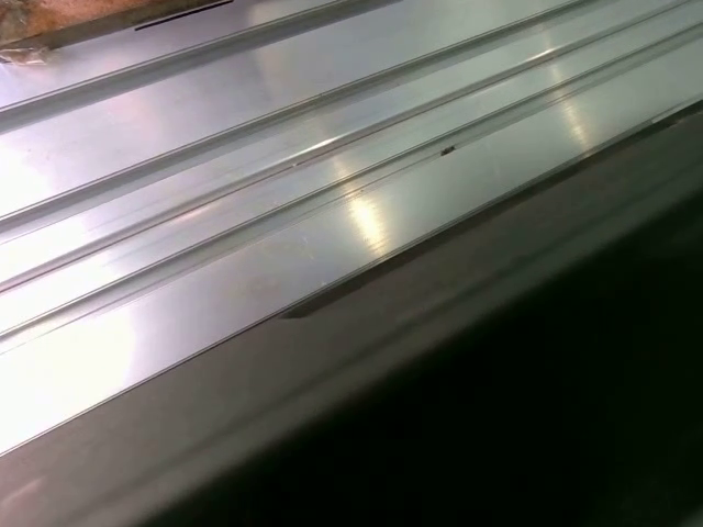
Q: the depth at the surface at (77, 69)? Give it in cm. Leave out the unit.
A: 17.4
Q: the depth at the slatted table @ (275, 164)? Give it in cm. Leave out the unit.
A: 19.0
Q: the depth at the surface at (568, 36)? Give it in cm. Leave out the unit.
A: 23.4
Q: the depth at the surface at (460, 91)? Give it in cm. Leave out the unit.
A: 21.6
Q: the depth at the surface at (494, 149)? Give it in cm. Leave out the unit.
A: 21.6
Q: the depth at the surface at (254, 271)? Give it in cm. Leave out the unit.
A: 18.3
